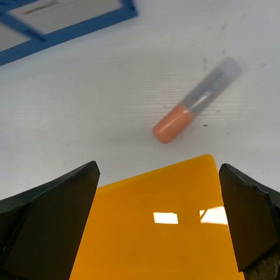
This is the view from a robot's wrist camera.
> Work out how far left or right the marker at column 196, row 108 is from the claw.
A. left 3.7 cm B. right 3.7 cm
B. right 3.7 cm
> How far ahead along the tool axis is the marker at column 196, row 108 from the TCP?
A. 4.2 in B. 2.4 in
A. 4.2 in
